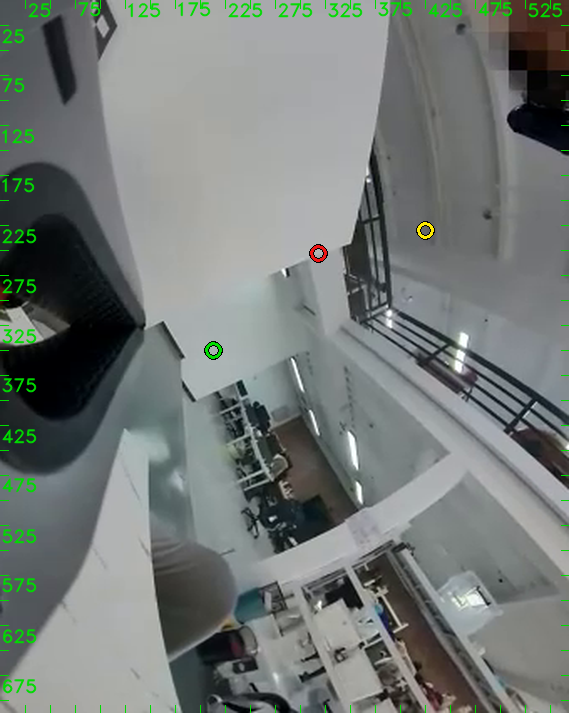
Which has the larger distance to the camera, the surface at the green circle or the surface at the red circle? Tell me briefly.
I'd go with the surface at the green circle.

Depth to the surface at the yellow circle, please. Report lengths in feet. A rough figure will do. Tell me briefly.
About 16 ft from the camera.

